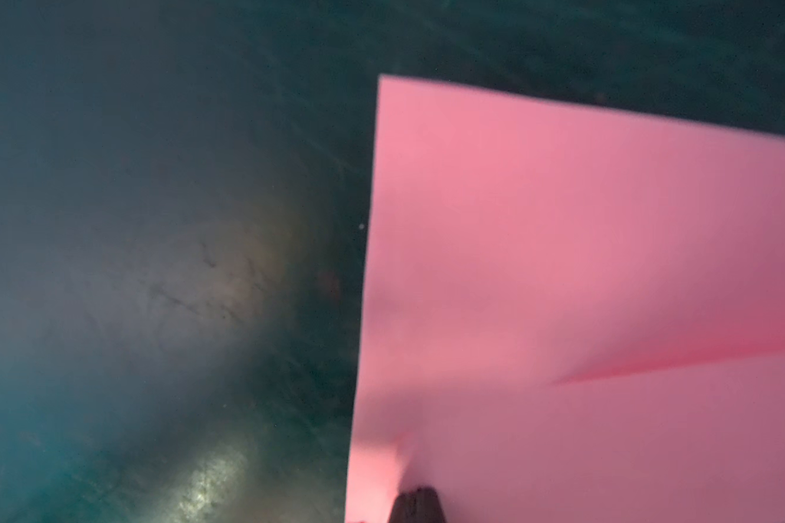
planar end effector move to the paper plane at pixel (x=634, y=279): right by 3.5 cm, then up by 6.2 cm
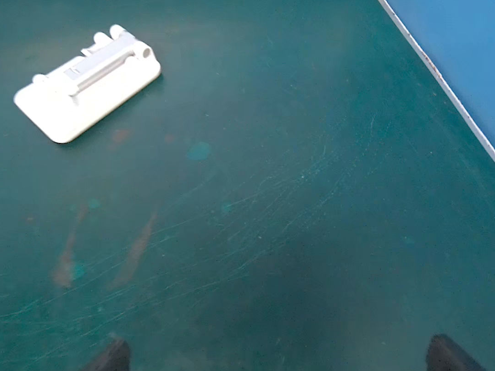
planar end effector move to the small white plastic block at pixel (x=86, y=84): left by 14.6 cm, then up by 4.0 cm
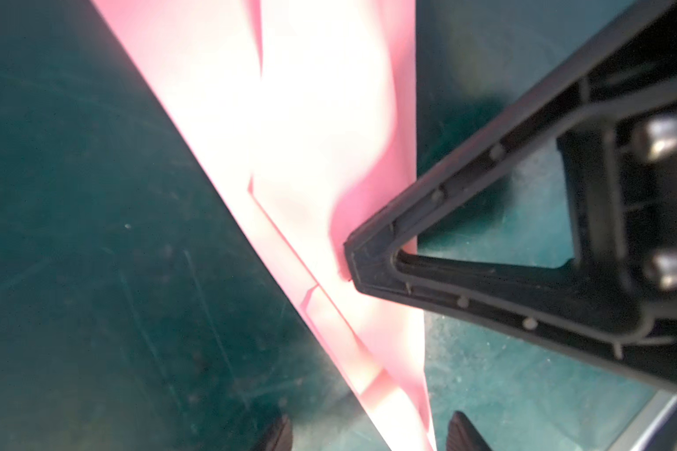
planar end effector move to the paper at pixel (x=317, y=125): left by 1.4 cm, then up by 7.8 cm
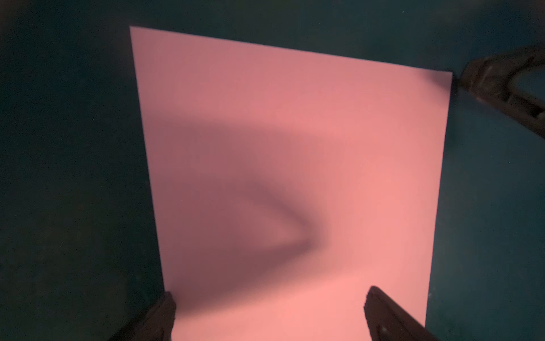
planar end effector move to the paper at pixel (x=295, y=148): right by 1.5 cm, then up by 5.8 cm
